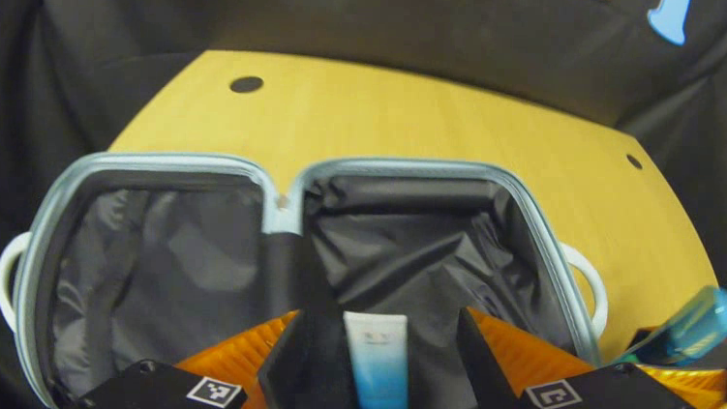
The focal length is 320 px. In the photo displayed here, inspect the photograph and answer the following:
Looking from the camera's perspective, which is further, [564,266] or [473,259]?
[473,259]

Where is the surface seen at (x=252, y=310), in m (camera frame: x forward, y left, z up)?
(0.187, 0.075, -0.081)

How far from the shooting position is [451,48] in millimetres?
473

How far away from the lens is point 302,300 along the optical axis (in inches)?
7.18

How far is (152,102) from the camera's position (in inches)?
14.73

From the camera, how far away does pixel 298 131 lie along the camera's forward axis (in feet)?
1.270

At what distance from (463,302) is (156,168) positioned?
0.304 m

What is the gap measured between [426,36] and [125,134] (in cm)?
50.7

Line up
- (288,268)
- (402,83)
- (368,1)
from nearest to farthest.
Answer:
(288,268), (368,1), (402,83)

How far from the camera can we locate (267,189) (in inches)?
8.94

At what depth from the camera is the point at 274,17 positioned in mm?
416

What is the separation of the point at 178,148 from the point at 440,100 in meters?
0.426

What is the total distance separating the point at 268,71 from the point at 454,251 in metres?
0.440

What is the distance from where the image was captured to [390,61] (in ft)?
1.655

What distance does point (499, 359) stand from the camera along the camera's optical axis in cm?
9.2

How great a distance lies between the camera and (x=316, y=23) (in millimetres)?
433

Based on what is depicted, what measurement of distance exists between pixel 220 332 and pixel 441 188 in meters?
0.230

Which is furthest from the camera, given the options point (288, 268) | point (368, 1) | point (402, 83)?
point (402, 83)

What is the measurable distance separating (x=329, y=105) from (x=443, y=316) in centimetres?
35.6

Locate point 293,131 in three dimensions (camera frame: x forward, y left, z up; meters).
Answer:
(0.385, 0.092, 0.106)

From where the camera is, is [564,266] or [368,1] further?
[368,1]

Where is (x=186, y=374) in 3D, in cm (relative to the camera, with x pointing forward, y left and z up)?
(7.0, 5.6, -6.0)

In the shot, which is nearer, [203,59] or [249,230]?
[249,230]
